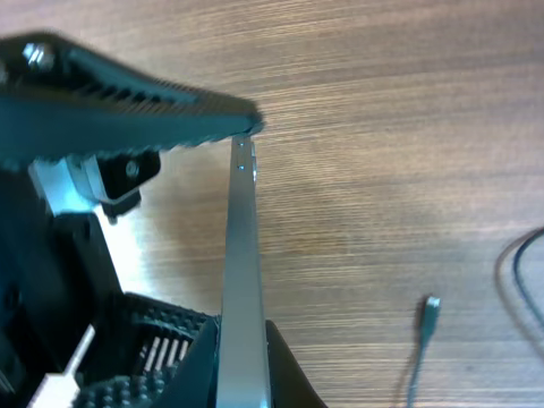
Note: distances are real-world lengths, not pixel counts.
Q1. distance the spot at pixel <374, 212> and the spot at pixel <367, 358>
A1. 123 mm

Q2. Quick one: depth of the spot at pixel <374, 212>?
A2. 331 mm

Q3. Given the spot at pixel <367, 358> and the spot at pixel <47, 283>, return the one farther from the camera.
A3. The spot at pixel <367, 358>

Q4. what depth is the spot at pixel <492, 48> at
A4. 349 mm

Q5. how far is it the spot at pixel <186, 238> to the spot at pixel <492, 48>
A5. 328 mm

Q6. How far off is the spot at pixel <186, 238> from whoever took this picture?
A6. 333 mm

Q7. From this vantage point, how far off is the spot at pixel <418, 130>?
A7. 340 mm

